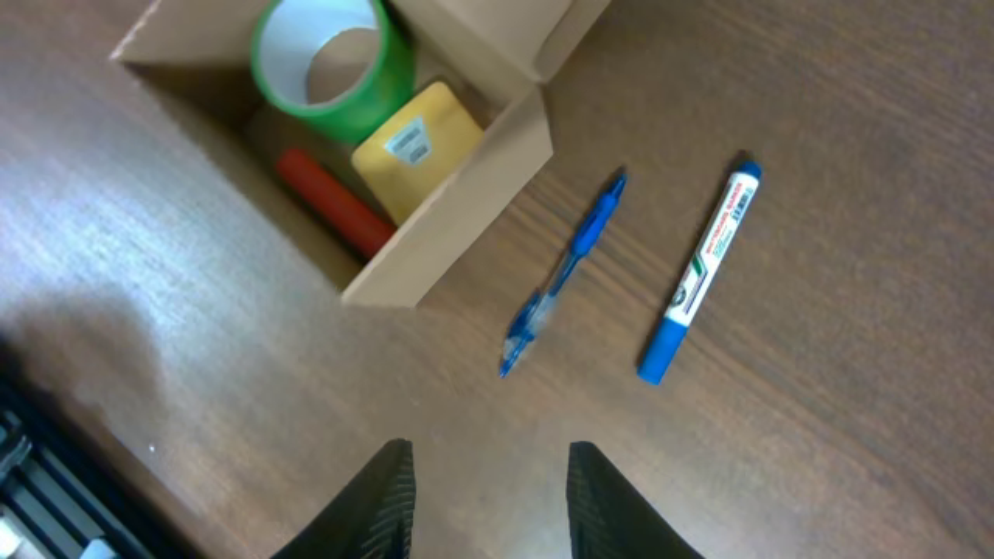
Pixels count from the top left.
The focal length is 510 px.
Estimate the camera-relative 3D coordinates of the green tape roll. Units: mm. Axes: x right, y forward, z up. -> -125, 328, 167
